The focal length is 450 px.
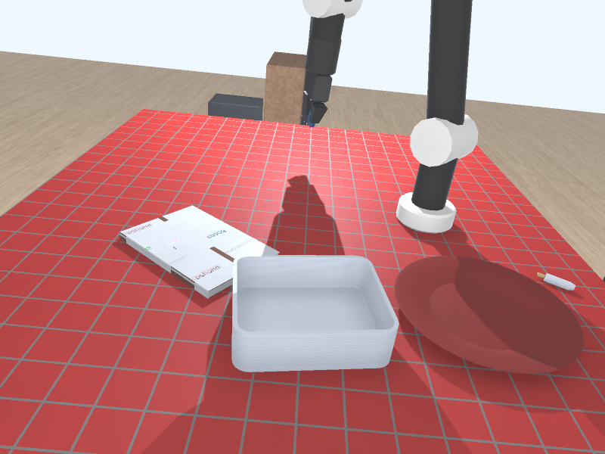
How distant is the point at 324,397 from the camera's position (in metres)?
0.452

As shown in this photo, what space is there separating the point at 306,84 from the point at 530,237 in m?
0.512

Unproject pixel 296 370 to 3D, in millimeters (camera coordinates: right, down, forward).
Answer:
(-7, 151, 479)

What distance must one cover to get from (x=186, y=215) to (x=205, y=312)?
0.228 m

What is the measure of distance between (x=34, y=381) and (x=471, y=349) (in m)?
0.457

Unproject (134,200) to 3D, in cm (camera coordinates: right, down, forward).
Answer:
(-28.7, -4.6, 78.0)

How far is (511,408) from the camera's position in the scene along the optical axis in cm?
46.3

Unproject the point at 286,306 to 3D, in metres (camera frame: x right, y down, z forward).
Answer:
(-0.020, 0.098, 0.566)

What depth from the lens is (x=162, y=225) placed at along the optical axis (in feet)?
2.274

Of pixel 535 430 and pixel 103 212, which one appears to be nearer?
pixel 535 430

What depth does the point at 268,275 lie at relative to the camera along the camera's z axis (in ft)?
1.923

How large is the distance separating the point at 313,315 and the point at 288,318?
32mm

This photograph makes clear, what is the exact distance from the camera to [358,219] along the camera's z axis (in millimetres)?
797

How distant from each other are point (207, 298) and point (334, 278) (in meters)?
0.166

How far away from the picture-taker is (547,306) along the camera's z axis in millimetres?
600

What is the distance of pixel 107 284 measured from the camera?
57.5 cm

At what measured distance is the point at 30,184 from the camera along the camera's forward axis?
214.6cm

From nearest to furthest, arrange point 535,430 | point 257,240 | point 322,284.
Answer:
point 535,430 → point 322,284 → point 257,240

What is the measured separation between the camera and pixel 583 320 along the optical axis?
1.976ft

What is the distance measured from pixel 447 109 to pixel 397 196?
0.771 ft

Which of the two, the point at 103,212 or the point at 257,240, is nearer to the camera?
the point at 257,240

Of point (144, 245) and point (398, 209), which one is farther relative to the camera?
point (398, 209)

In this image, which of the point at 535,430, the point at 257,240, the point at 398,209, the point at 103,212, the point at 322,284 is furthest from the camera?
the point at 398,209
